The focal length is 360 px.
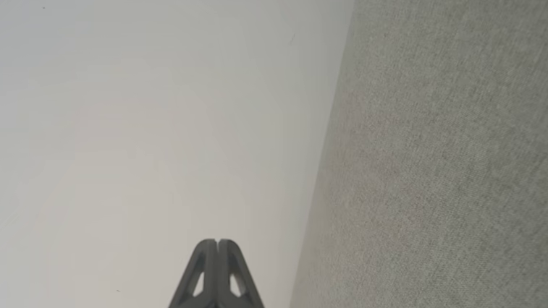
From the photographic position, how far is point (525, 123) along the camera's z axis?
0.159 meters

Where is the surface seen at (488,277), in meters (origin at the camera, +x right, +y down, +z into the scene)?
(0.094, 0.055, 0.170)

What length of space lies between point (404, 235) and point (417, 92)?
8.6 centimetres

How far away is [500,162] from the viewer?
169 millimetres

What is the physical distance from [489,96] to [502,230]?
59 mm

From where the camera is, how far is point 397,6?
0.260 m

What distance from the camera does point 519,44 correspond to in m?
0.165

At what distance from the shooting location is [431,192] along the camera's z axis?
21.1 cm

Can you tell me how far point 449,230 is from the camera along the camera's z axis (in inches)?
7.70

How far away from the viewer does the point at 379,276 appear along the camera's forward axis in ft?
0.848

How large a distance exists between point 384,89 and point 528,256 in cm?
14.8

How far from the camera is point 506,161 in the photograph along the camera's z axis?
166 mm

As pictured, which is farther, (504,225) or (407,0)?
(407,0)

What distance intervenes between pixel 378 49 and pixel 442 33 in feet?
0.251

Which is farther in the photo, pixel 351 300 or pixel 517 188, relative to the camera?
pixel 351 300

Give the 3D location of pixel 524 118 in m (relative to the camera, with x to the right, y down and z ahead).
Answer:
(0.098, -0.014, 0.159)

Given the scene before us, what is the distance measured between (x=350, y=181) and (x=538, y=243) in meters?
0.173

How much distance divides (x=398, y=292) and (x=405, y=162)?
0.082 meters

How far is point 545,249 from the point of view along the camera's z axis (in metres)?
0.146

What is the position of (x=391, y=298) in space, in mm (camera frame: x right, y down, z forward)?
(76, 95, 242)
